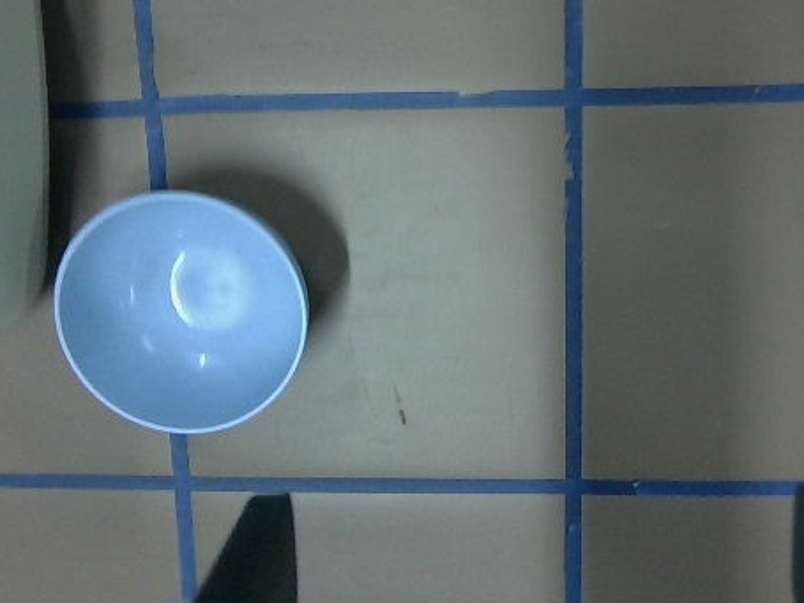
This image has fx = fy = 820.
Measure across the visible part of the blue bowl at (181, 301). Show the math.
Real span ≈ 13.3 cm
Opposite edges: (55, 312), (306, 312)
Span in the image = 306 − 55 = 251 px
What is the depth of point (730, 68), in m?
0.45
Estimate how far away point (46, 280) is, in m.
0.50
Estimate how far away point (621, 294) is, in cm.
47.9
